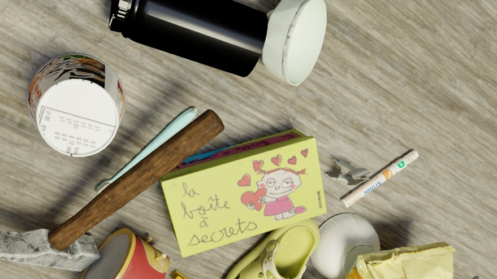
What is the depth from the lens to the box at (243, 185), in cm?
73.7
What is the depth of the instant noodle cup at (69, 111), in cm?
61.8
